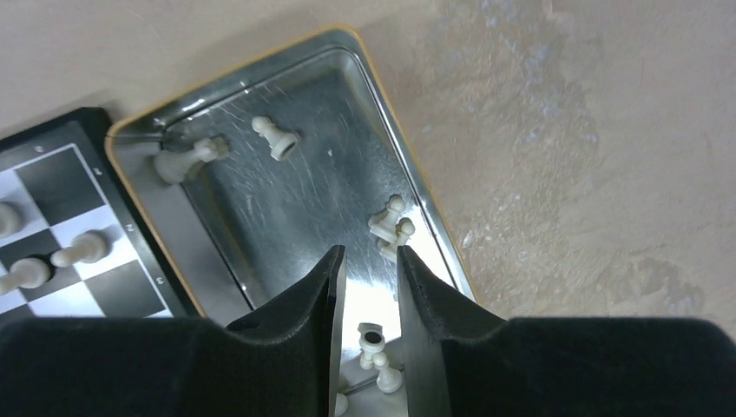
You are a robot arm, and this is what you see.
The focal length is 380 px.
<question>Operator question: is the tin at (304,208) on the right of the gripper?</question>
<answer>no</answer>
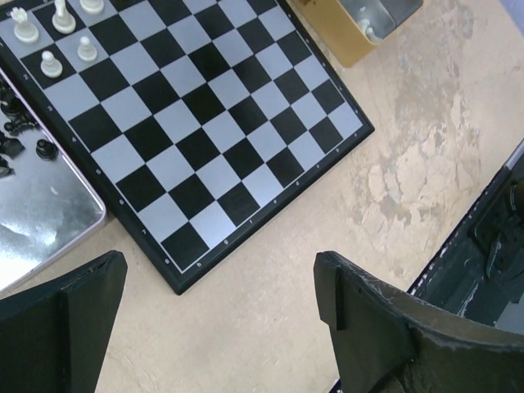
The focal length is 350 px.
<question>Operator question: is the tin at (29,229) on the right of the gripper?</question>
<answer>no</answer>
